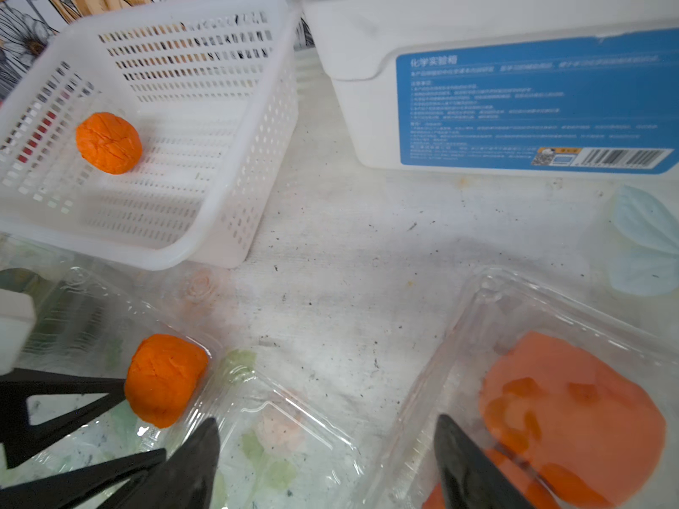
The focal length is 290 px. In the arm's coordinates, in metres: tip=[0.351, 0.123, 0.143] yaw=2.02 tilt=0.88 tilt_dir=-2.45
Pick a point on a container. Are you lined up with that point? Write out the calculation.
Container: pixel (508, 87)
Going straight down, the gripper lands at: (374, 405)
Gap right in the picture ≈ 0.105 m
Gap up in the picture ≈ 0.177 m
Picture right, in the arm's axes = (cos(yaw), sin(yaw)) = (cos(2.02), sin(2.02)) = (-0.434, 0.901)
Picture up, in the arm's axes = (-sin(yaw), cos(yaw)) = (-0.901, -0.434)
Move = gap right × picture right + gap up × picture up = 0.105 × (-0.434, 0.901) + 0.177 × (-0.901, -0.434) = (-0.205, 0.018) m
New position = tip + move = (0.351, 0.123) + (-0.205, 0.018) = (0.146, 0.141) m
Distance to move = √((-0.205)² + 0.018²) = 0.206 m
Lined up (within 0.02 m)? 0.206 ≥ 0.02, so no
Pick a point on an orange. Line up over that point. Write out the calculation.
Orange: pixel (109, 145)
Going straight down, the gripper lands at: (374, 405)
Gap right in the picture ≈ -0.305 m
Gap up in the picture ≈ 0.269 m
Picture right, in the arm's axes = (cos(yaw), sin(yaw)) = (cos(2.02), sin(2.02)) = (-0.434, 0.901)
Picture up, in the arm's axes = (-sin(yaw), cos(yaw)) = (-0.901, -0.434)
Move = gap right × picture right + gap up × picture up = -0.305 × (-0.434, 0.901) + 0.269 × (-0.901, -0.434) = (-0.110, -0.392) m
New position = tip + move = (0.351, 0.123) + (-0.110, -0.392) = (0.241, -0.269) m
Distance to move = √((-0.110)² + (-0.392)²) = 0.407 m
Lined up before the move (within 0.02 m)? 0.407 ≥ 0.02, so no
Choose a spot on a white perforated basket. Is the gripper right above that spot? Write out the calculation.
White perforated basket: pixel (189, 68)
Going straight down, the gripper lands at: (374, 405)
Gap right in the picture ≈ -0.207 m
Gap up in the picture ≈ 0.361 m
Picture right, in the arm's axes = (cos(yaw), sin(yaw)) = (cos(2.02), sin(2.02)) = (-0.434, 0.901)
Picture up, in the arm's axes = (-sin(yaw), cos(yaw)) = (-0.901, -0.434)
Move = gap right × picture right + gap up × picture up = -0.207 × (-0.434, 0.901) + 0.361 × (-0.901, -0.434) = (-0.235, -0.343) m
New position = tip + move = (0.351, 0.123) + (-0.235, -0.343) = (0.116, -0.220) m
Distance to move = √((-0.235)² + (-0.343)²) = 0.416 m
Lined up (within 0.02 m)? 0.416 ≥ 0.02, so no
